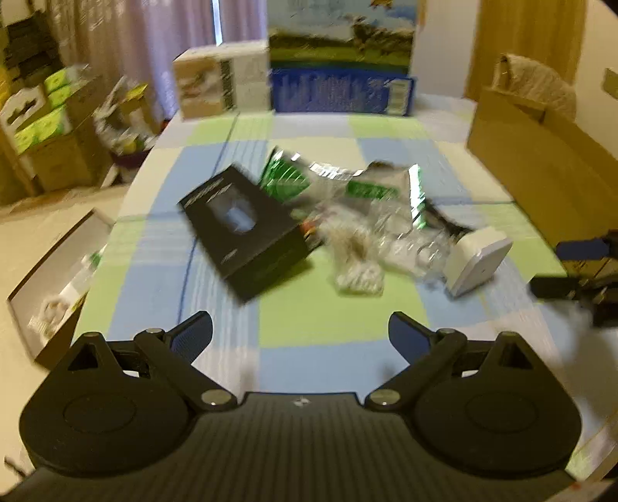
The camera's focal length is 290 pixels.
> Judging by the image, how wide do you think the black box is, in m? Leave out the unit.
0.078
